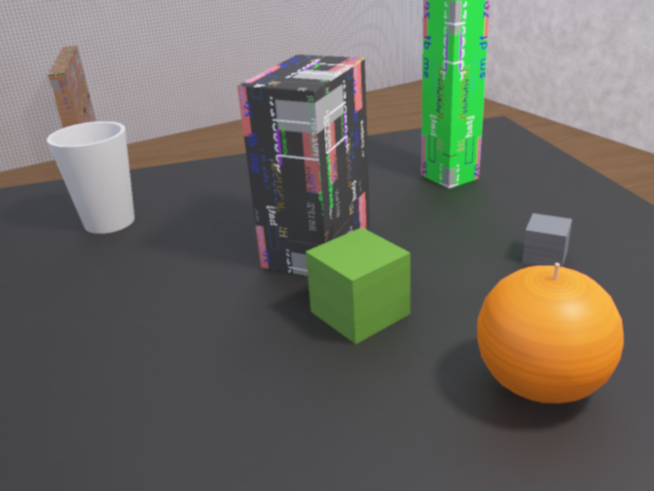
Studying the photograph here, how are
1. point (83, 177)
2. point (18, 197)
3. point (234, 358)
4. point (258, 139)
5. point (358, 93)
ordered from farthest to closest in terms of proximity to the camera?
point (18, 197)
point (83, 177)
point (358, 93)
point (258, 139)
point (234, 358)

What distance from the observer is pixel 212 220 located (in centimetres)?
62.2

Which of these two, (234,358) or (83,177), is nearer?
(234,358)

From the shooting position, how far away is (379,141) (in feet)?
2.58

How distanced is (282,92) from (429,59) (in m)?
0.23

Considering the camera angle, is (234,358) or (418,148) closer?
(234,358)

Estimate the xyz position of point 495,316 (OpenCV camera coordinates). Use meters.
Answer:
(0.097, 0.041, 0.359)

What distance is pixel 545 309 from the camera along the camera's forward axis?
34.2 centimetres

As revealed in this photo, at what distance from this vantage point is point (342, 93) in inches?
18.98

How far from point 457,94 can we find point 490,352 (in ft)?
1.06

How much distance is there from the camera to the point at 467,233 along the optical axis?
1.864 feet

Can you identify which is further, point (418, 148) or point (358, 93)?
point (418, 148)

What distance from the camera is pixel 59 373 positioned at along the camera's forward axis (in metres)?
0.43

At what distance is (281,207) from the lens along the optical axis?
498 millimetres

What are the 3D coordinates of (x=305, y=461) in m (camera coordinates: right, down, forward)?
(-0.012, 0.121, 0.353)

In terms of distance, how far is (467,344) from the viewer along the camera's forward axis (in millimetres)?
432

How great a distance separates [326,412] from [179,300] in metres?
0.18

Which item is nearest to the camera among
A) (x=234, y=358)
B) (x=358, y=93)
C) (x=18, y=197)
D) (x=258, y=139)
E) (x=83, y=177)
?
(x=234, y=358)

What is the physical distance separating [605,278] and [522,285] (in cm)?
17.1

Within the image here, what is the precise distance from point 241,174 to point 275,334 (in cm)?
30.7

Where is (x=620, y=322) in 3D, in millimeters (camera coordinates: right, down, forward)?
(167, 44, 354)

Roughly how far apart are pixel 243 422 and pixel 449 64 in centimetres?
38.8

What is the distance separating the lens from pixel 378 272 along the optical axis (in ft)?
1.40
